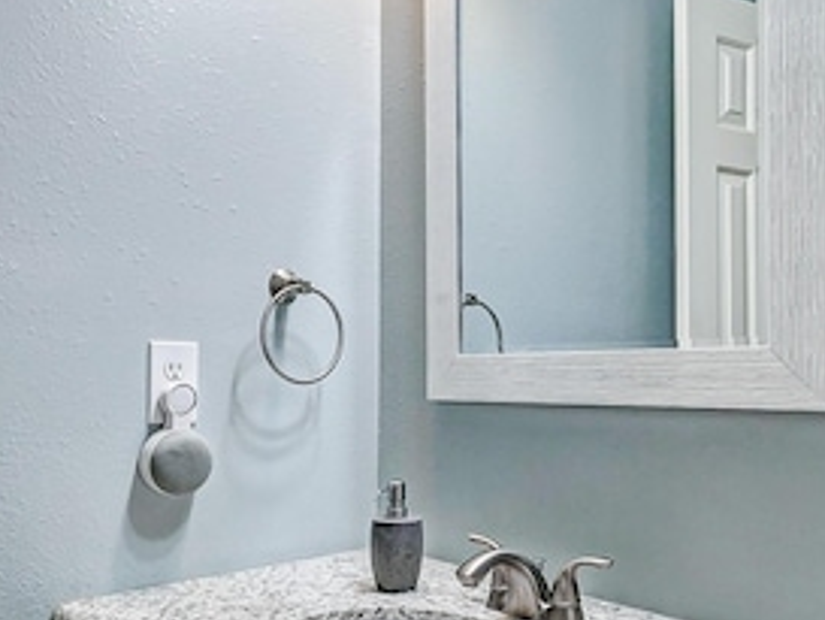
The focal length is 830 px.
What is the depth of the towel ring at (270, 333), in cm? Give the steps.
Endpoints: (293, 271), (293, 386)
Real size: about 17.8 cm
Size in pixels = 386 - 271 = 115 px
Distance = focal length * real size / size in pixels = 830 * 17.8 / 115 = 128.5 cm
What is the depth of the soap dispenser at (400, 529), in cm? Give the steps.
Endpoints: (396, 479), (396, 593)
Real size: about 15.6 cm
Size in pixels = 593 - 479 = 114 px
Distance = focal length * real size / size in pixels = 830 * 15.6 / 114 = 113.6 cm
